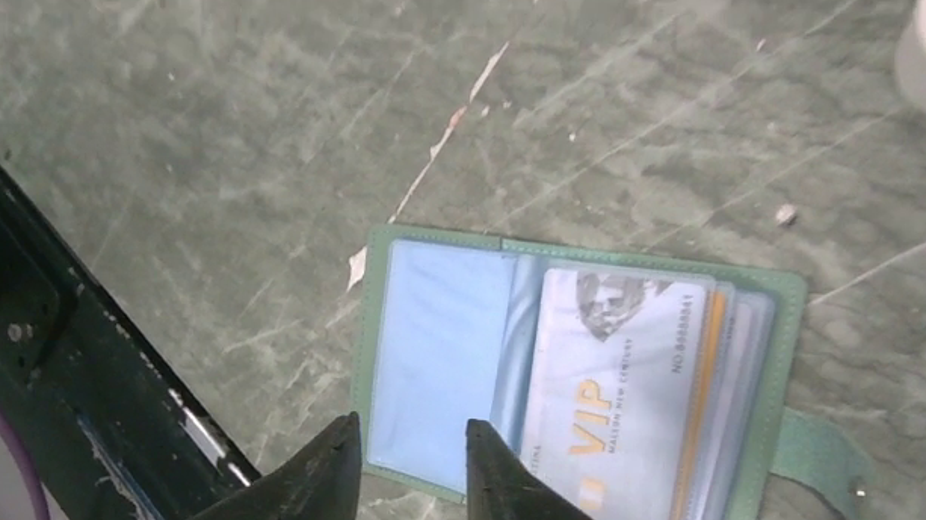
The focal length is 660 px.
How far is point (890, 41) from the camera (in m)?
0.188
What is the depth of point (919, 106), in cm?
18.2
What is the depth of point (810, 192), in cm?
20.0
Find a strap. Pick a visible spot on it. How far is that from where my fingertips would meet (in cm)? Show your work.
Where the fingertips would meet: at (409, 431), depth ≈ 14.9 cm
Strap: at (821, 458), depth ≈ 20.3 cm
Ahead = object depth − fingertip depth = 20.3 − 14.9 = 5.4 cm
Right of the fingertips ≈ 12.6 cm
Down from the fingertips ≈ 1.5 cm
Total distance = √(ahead² + right² + down²) = √(5.4² + 12.6² + 1.5²) = 13.8 cm
